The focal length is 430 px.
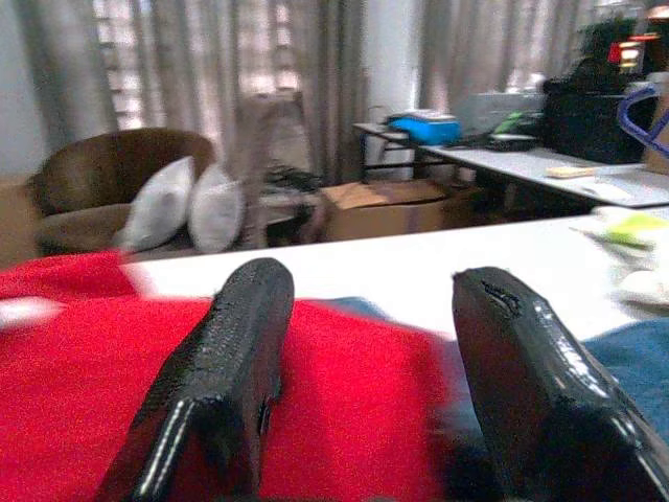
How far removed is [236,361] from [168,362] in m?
0.011

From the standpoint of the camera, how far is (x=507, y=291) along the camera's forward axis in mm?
78

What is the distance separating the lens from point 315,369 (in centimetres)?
10.5

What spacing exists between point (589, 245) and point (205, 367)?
723 mm

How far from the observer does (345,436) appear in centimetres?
9.4

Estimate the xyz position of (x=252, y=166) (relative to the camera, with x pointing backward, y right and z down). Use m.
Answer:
(-1.157, -0.228, -0.235)

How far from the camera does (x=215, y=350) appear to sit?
2.53 inches

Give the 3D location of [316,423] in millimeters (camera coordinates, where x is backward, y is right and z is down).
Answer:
(-94, -4, 37)

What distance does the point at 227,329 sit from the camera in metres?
0.068

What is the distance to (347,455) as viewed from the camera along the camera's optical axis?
0.091 metres

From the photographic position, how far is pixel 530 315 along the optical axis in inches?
2.80

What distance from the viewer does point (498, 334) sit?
0.243 ft

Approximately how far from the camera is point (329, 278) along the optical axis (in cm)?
57.2

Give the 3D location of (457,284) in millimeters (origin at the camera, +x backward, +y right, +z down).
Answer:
(-97, 28, 7)

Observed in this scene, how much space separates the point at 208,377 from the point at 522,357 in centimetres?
4.8

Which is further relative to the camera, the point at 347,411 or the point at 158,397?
the point at 347,411

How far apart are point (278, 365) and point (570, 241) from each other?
71.5 centimetres

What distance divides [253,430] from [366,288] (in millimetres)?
481
